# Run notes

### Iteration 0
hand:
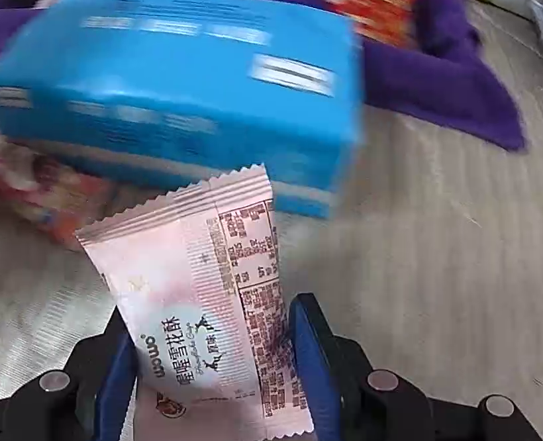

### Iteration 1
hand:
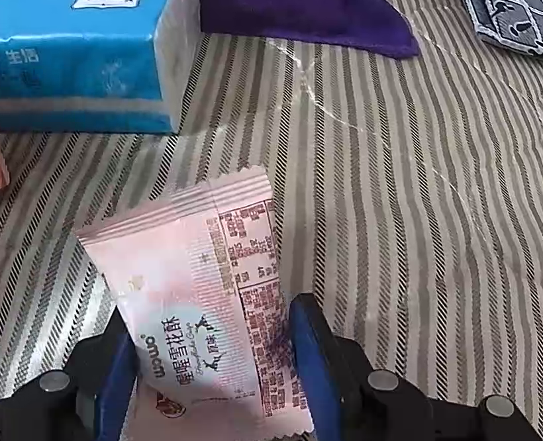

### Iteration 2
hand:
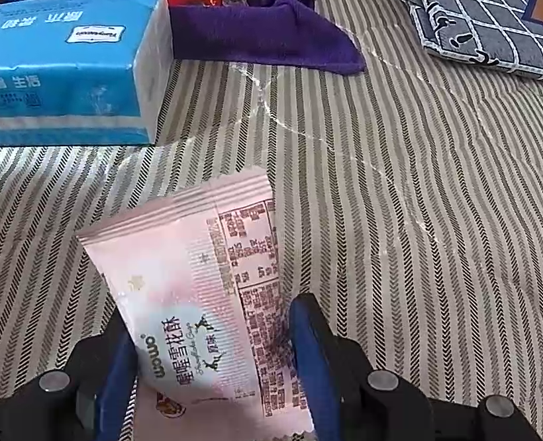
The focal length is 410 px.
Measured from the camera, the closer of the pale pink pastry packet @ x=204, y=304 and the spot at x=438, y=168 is the pale pink pastry packet @ x=204, y=304.
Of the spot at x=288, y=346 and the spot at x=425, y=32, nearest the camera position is the spot at x=288, y=346.
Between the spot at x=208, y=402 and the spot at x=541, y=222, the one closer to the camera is the spot at x=208, y=402.
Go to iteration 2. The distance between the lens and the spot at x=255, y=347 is 103 mm.
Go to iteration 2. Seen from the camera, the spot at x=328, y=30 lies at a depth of 250 mm.
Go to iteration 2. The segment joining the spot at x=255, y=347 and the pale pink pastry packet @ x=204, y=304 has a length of 18 mm.
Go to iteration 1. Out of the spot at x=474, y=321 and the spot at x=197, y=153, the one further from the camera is the spot at x=197, y=153.
